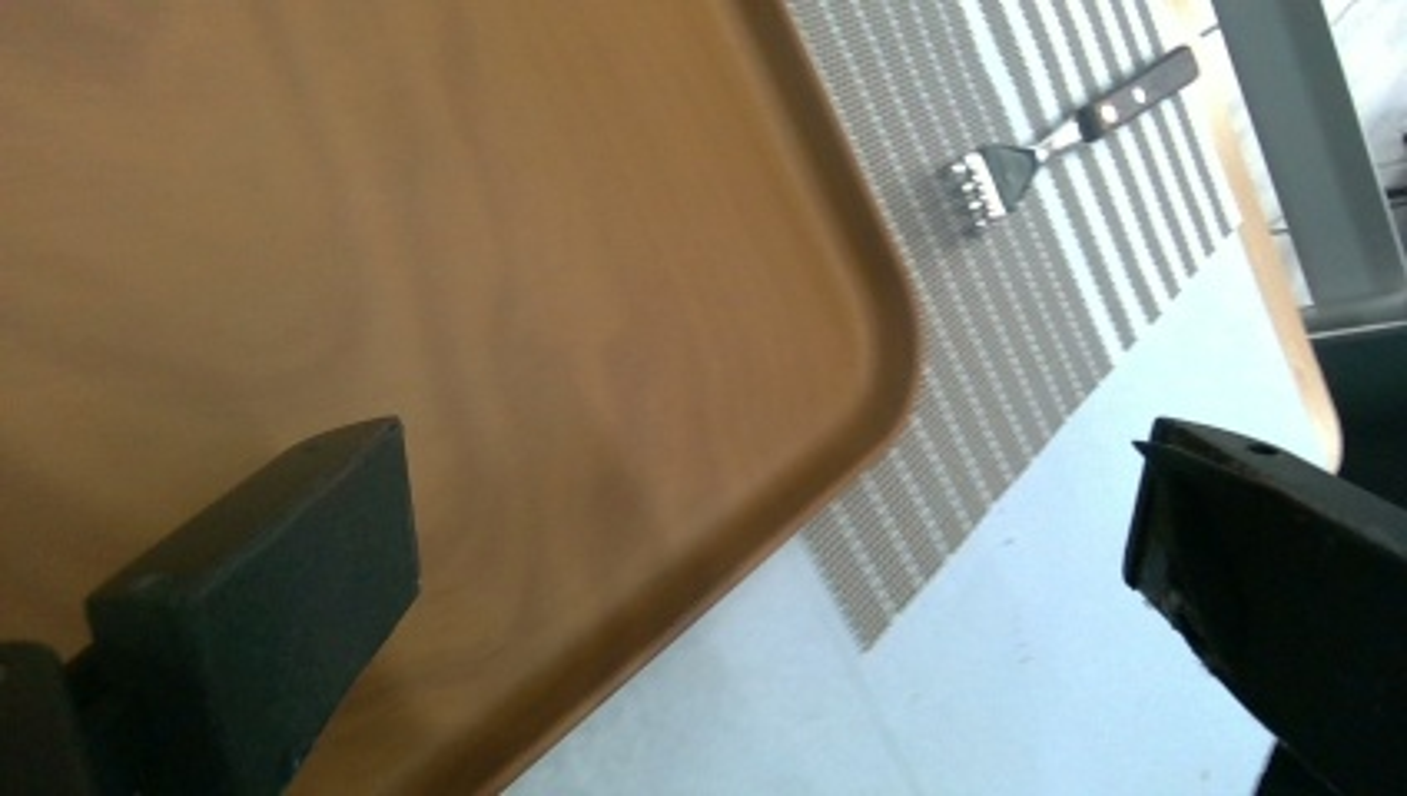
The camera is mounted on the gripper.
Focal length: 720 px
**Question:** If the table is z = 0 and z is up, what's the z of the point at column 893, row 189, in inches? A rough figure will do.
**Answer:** about 0 inches

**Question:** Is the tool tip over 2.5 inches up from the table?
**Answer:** nope

